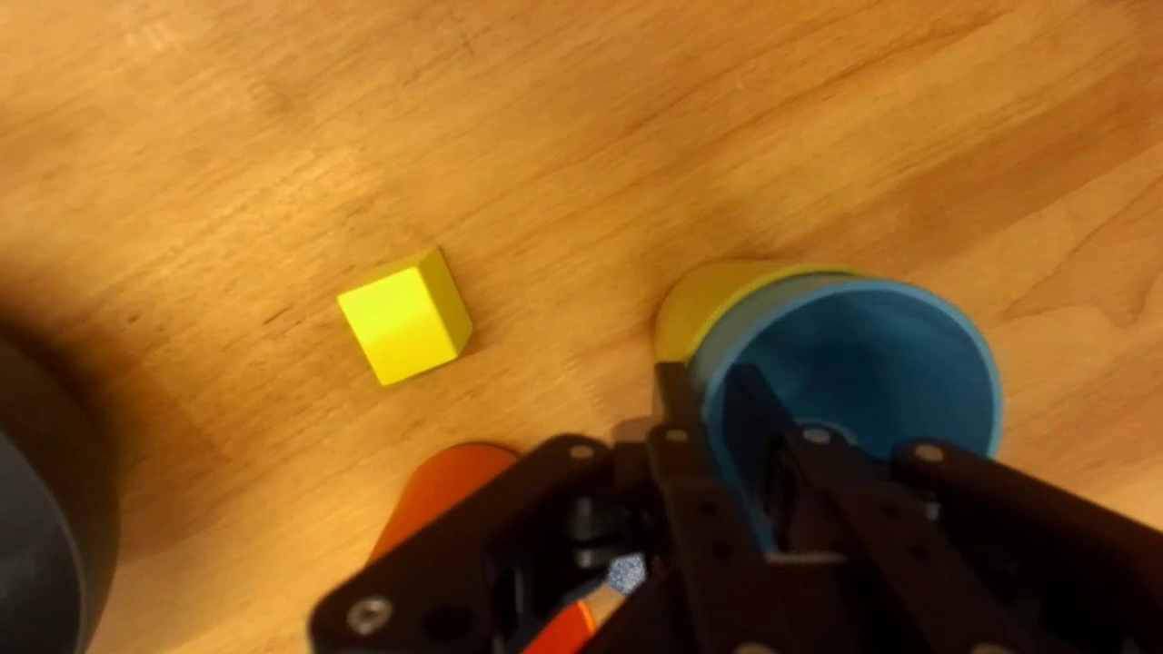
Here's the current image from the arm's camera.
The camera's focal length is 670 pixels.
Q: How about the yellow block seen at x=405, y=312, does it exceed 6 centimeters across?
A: nope
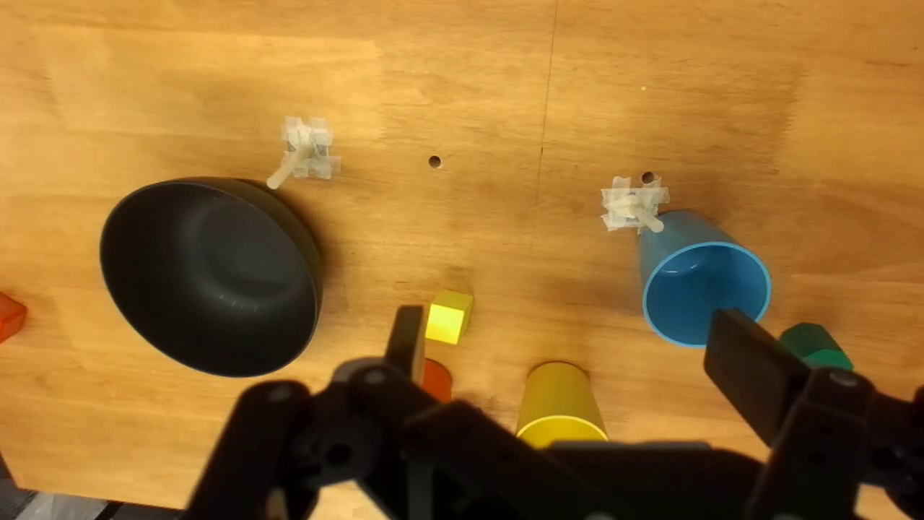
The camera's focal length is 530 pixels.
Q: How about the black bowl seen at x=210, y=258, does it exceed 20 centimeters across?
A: nope
